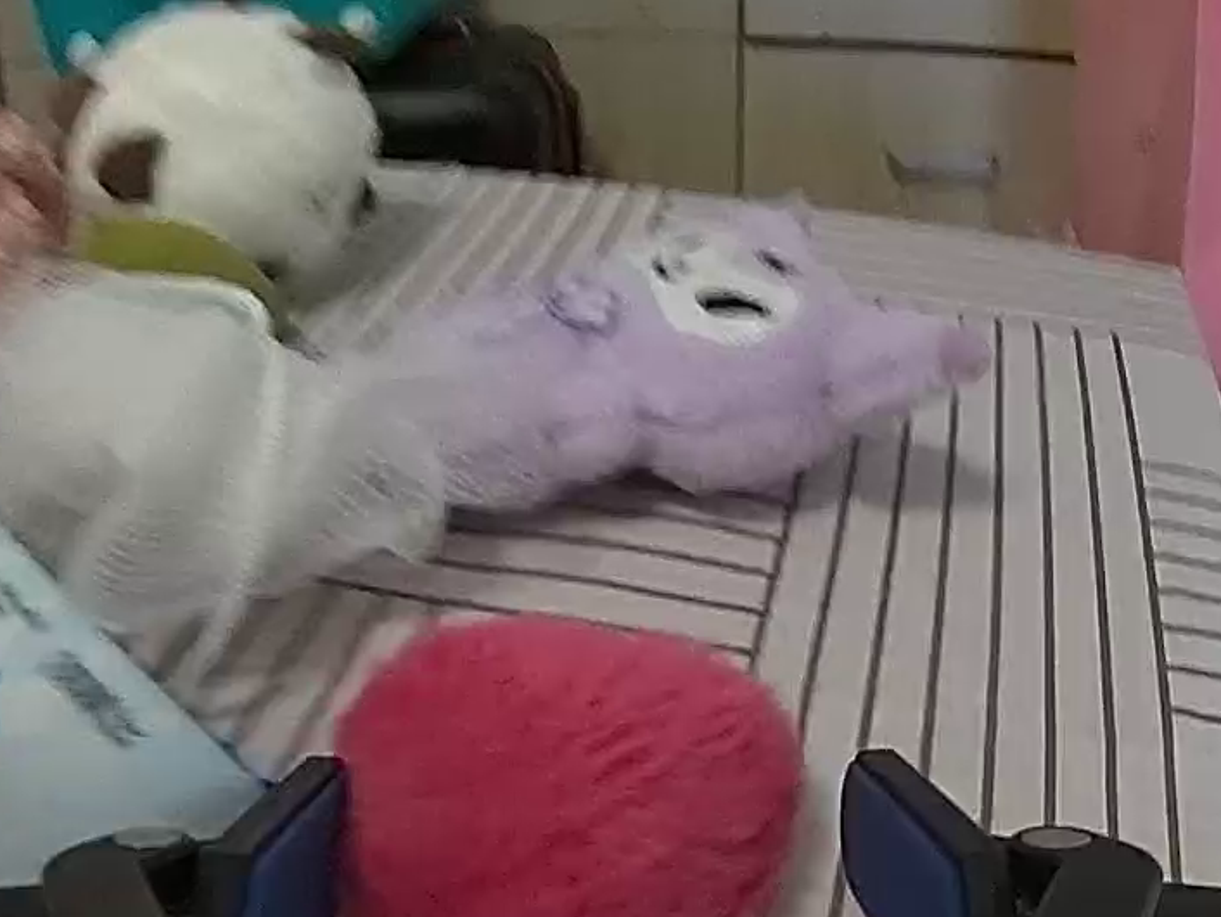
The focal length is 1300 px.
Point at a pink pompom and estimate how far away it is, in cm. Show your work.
Position in the image: (568, 800)
Endpoints: (345, 860), (784, 853)
Size in pixels = sqrt((784 - 345)^2 + (860 - 853)^2) = 439 px
Real size: about 4.6 cm
Depth = focal length * real size / size in pixels = 1300 * 4.6 / 439 = 13.6 cm
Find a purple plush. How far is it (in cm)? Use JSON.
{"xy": [711, 355], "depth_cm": 23.0}
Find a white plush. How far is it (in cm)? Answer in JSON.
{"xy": [268, 137], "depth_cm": 29.2}
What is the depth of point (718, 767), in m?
0.131
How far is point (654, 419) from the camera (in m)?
0.230
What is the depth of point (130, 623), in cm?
19.4
